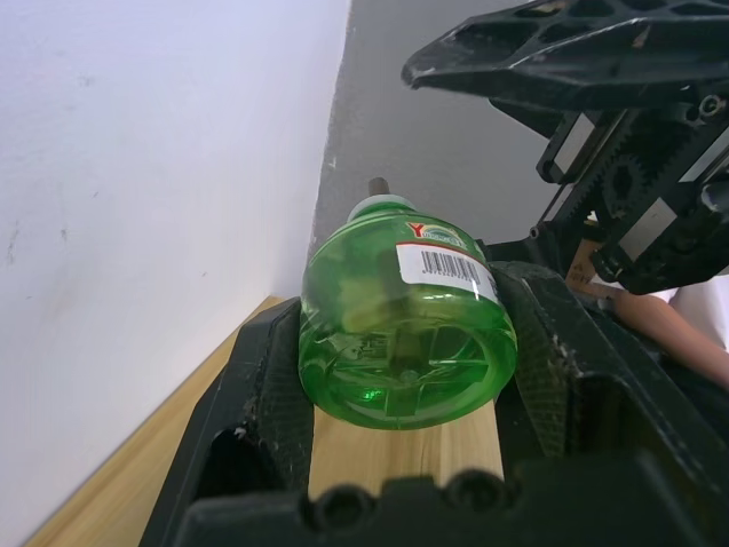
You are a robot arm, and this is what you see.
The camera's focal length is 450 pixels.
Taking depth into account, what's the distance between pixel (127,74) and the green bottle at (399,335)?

about 0.221m

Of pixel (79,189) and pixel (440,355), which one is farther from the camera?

pixel (79,189)

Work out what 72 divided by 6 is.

72 divided by 6 is 12.

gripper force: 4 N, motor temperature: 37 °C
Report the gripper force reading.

4 N

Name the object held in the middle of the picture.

A green plastic bottle

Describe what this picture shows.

A black gripper holds a translucent green bottle with a barcode label above a light wooden surface, near a white and grey wall, with part of a person's arm visible at the right.

